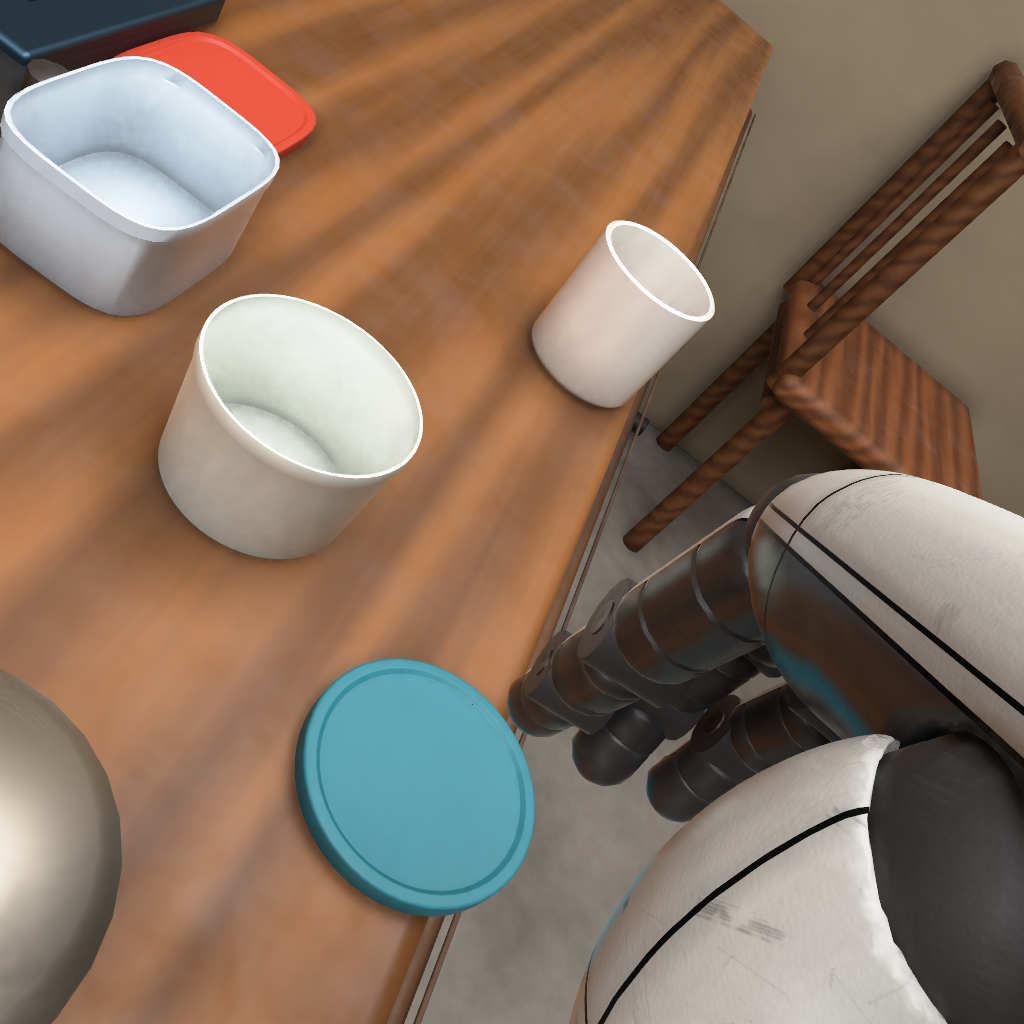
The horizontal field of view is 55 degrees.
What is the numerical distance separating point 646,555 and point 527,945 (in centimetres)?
84.3

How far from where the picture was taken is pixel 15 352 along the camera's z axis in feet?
1.347

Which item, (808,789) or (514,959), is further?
(514,959)

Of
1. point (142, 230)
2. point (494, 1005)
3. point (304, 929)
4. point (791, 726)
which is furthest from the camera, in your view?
point (494, 1005)

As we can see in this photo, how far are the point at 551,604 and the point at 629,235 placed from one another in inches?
10.32

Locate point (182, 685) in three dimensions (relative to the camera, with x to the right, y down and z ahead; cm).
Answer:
(-12.2, 6.4, 36.4)

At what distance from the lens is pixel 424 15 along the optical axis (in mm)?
875

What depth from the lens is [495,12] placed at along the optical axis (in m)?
0.982

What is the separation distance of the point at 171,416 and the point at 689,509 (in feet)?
5.830

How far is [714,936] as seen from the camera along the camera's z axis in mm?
99

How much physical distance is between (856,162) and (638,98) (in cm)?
88.4

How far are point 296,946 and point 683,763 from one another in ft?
0.504

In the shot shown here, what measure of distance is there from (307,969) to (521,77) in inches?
32.12

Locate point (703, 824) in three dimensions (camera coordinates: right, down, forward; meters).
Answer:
(0.021, 0.035, 0.110)

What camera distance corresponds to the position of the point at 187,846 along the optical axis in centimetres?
33.0

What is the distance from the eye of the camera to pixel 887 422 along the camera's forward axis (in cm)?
168.8

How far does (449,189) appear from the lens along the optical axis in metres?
0.708

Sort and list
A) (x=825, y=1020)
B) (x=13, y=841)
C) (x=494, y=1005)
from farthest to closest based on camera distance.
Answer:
(x=494, y=1005) → (x=13, y=841) → (x=825, y=1020)

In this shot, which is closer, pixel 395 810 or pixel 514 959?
pixel 395 810

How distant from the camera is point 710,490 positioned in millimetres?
2201

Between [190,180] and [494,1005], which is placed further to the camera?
[494,1005]

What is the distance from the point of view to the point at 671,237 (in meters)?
0.890

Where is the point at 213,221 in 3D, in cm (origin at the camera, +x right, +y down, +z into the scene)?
(-13.6, -13.3, 44.8)
